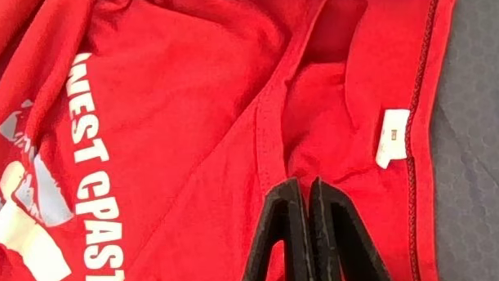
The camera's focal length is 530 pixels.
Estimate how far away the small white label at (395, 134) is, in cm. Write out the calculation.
Real size ≈ 2.7 cm
Endpoints: (390, 162), (400, 109)
Size in pixels = √((400 - 390)² + (162 - 109)²) = 54 px
Depth = focal length · real size / size in pixels = 530 · 2.7 / 54 = 26.5 cm
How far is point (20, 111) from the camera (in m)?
0.308
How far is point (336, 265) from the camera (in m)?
0.103
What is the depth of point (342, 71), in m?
0.272
